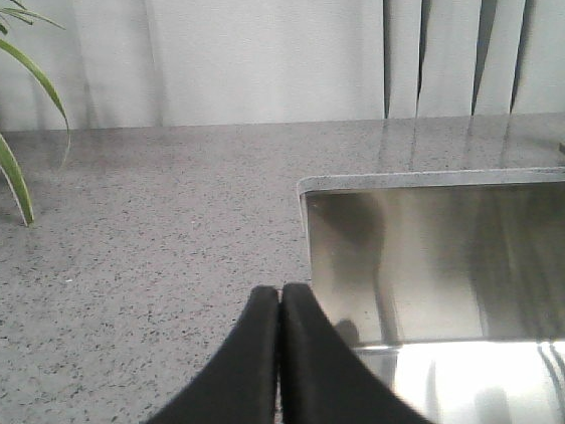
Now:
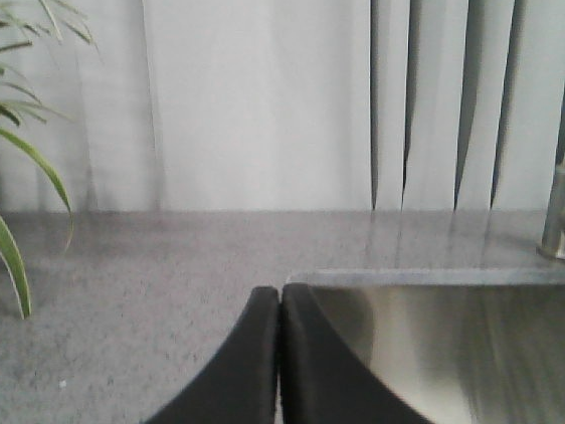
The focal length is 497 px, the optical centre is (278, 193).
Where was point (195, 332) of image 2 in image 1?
[203, 232]
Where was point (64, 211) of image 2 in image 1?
[64, 128]
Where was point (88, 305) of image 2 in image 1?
[93, 212]
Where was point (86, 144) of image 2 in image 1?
[81, 56]
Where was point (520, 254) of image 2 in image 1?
[541, 154]
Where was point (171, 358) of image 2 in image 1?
[179, 255]
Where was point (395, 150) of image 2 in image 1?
[409, 52]
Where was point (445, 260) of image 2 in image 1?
[462, 161]
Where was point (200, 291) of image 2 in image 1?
[207, 197]
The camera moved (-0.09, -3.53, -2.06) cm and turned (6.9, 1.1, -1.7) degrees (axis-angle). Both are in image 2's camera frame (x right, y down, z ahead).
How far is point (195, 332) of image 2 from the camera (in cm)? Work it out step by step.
In image 1: (203, 232)
Lens distortion: small
With the camera's turn undone = (203, 232) rotated by (-6.9, -1.1, 1.7) degrees = (190, 291)
Disparity in y = 291 - 332 = -41 px
Pixels from centre = 291 - 193 = 98 px
Depth = (focal length * move down - pixels from centre * move ahead) / disparity = (497 * (-3.53) - 98 * (-2.06)) / (-41) = (-1754.41 - (-201.88)) / (-41) = -1552.53 / (-41) = 37.9 cm
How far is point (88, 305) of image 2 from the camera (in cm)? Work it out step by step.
In image 1: (93, 212)
Lens distortion: small
With the camera's turn undone = (93, 212) rotated by (-6.9, -1.1, 1.7) degrees = (78, 267)
Disparity in y = 267 - 305 = -38 px
Pixels from centre = 267 - 193 = 74 px
Depth = (focal length * move down - pixels from centre * move ahead) / disparity = (497 * (-3.53) - 74 * (-2.06)) / (-38) = (-1754.41 - (-152.44)) / (-38) = -1601.97 / (-38) = 42.2 cm
